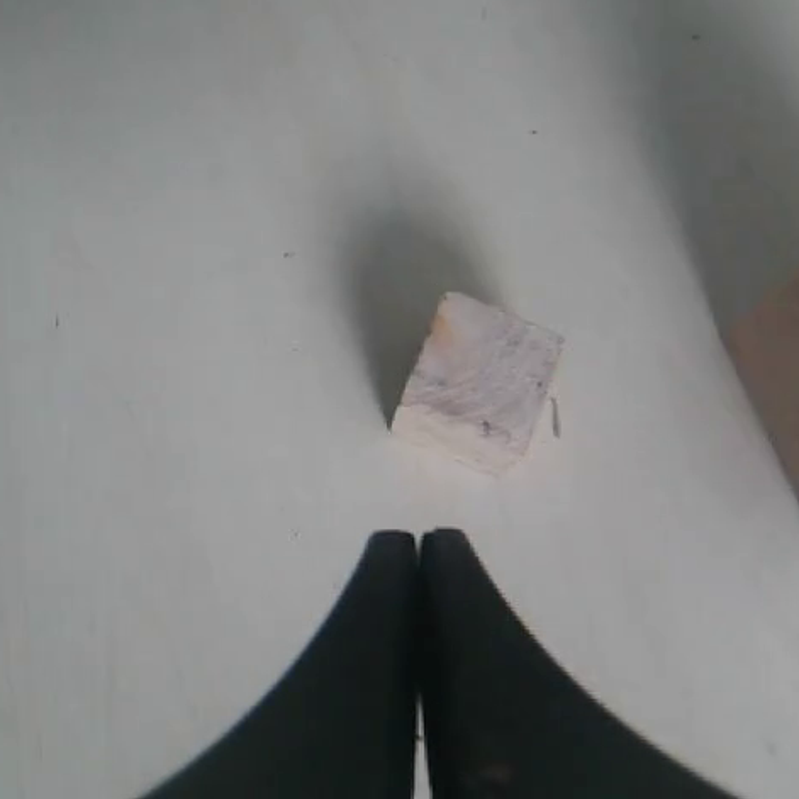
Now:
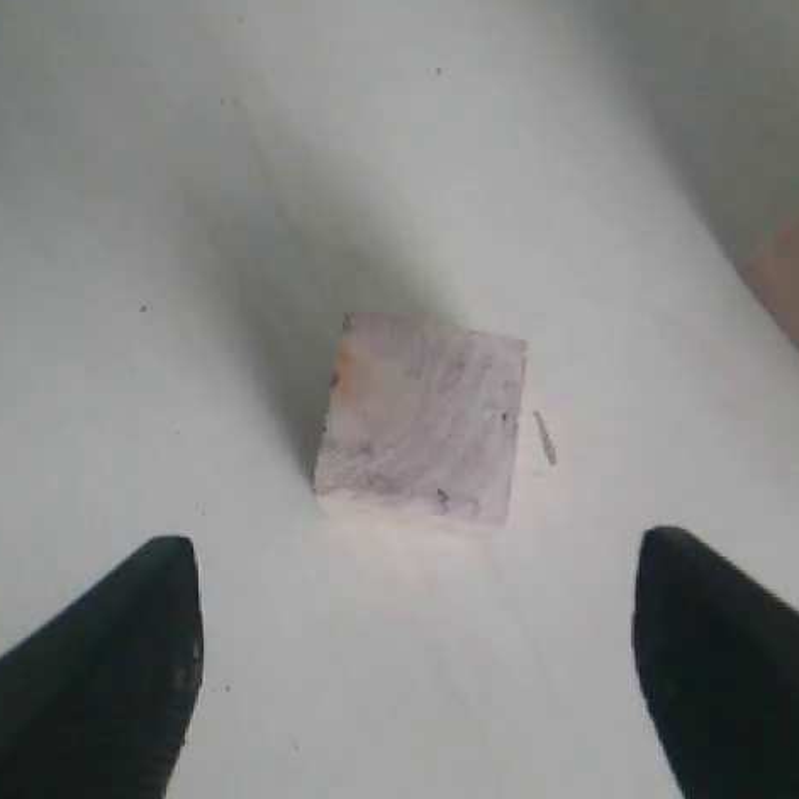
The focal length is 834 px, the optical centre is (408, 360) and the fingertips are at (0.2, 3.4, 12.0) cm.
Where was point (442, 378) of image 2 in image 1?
[503, 347]
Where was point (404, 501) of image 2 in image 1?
[459, 423]
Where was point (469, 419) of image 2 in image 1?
[515, 380]
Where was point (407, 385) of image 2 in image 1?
[479, 347]
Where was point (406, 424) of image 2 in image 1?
[472, 372]
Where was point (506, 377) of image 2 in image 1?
[545, 358]
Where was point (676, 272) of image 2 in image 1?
[674, 322]
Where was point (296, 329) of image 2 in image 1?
[391, 297]
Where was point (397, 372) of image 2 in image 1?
[473, 336]
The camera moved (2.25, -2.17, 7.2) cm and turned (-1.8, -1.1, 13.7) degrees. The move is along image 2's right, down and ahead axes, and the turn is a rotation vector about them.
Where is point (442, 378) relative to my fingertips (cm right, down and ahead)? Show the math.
Match in image 1: (503, 347)
Lens distortion: small
Without the rotation = (503, 347) rotated by (1.8, 1.1, -13.7) degrees = (510, 297)
Disparity in y = 297 − 378 = -81 px
Pixels from centre = 297 − 360 = -63 px
Depth = (focal length × move down − pixels from centre × move ahead) / disparity = (834 × (-2.17) − (-63) × 7.2) / (-81) = (-1809.78 − (-453.6)) / (-81) = -1356.18 / (-81) = 16.7 cm
Right of the camera = (x − centre x) × depth / focal length = (442 − 408) × 16.7 / 834 = 0.7 cm
Down from the camera = (y − centre y) × depth / focal length = (378 − 360) × 16.7 / 834 = 0.4 cm
From the fingertips = (right, down, depth) − fingertips = (0.7, 0.4, 16.7) − (0.2, 3.4, 12.0) = (0.5, -3.0, 4.7) cm
Would closing now pinch that exact spot? no
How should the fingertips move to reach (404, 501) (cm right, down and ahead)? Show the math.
Match in image 1: (459, 423)
Lens distortion: small
Without the rotation = (459, 423) rotated by (1.8, 1.1, -13.7) degrees = (485, 381)
Disparity in y = 381 − 501 = -120 px
Pixels from centre = 381 − 360 = 21 px
Depth = (focal length × move down − pixels from centre × move ahead) / disparity = (834 × (-2.17) − 21 × 7.2) / (-120) = (-1809.78 − 151.2) / (-120) = -1960.98 / (-120) = 16.3 cm
Right of the camera = (x − centre x) × depth / focal length = (404 − 408) × 16.3 / 834 = -0.1 cm
Down from the camera = (y − centre y) × depth / focal length = (501 − 360) × 16.3 / 834 = 2.8 cm
From the fingertips = (right, down, depth) − fingertips = (-0.1, 2.8, 16.3) − (0.2, 3.4, 12.0) = (-0.3, -0.6, 4.3) cm
Would closing now pinch that exact spot? no
